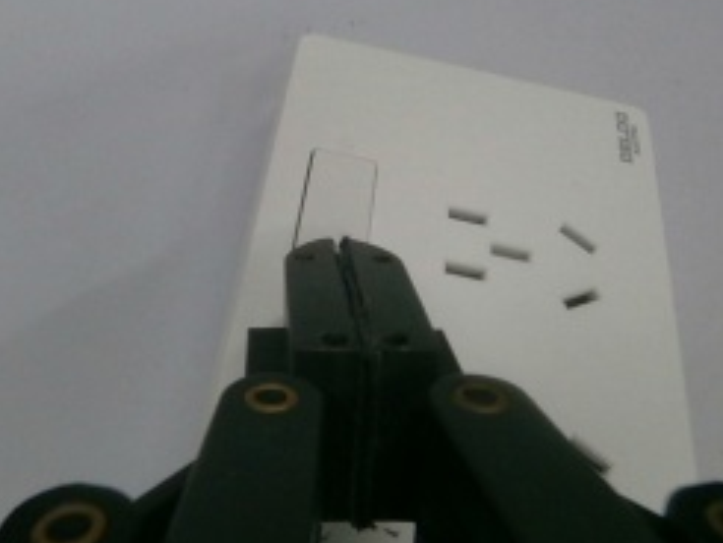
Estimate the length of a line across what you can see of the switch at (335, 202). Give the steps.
True span ~ 1.4 cm
Edge pixels: (301, 196), (371, 210)
Span in pixels = sqrt((371 - 301)**2 + (210 - 196)**2) = 71 px
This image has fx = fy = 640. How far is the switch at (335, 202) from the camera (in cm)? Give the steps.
Distance from the camera = focal length * true span / span in pixels = 640 * 1.4 / 71 = 12.6 cm
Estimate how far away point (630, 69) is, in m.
0.192
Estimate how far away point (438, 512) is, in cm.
7.2
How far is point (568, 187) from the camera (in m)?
0.137
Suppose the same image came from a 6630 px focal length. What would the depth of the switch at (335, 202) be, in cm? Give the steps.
Distance from the camera = focal length * true span / span in pixels = 6630 * 1.4 / 71 = 130.7 cm
